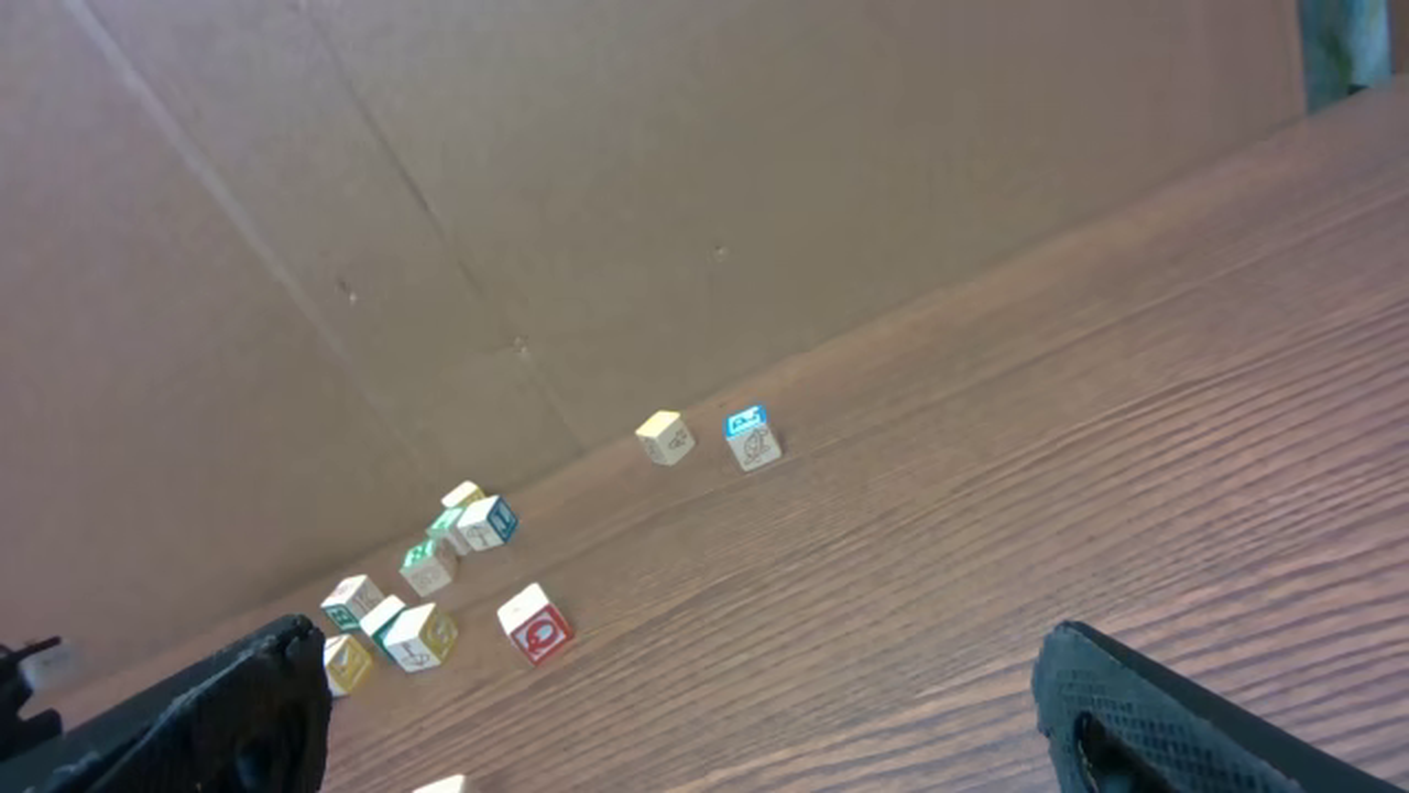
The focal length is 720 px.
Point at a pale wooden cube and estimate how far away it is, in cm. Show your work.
Location: (423, 635)
Opposite edges: (397, 661), (444, 615)
Span in pixels = √((444 - 397)² + (661 - 615)²) = 66 px
True span ≈ 4.1 cm
Depth = focal length · true span / span in pixels = 720 · 4.1 / 66 = 44.7 cm
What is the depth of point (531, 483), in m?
0.66
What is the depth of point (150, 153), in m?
0.55
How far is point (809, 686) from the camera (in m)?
0.32
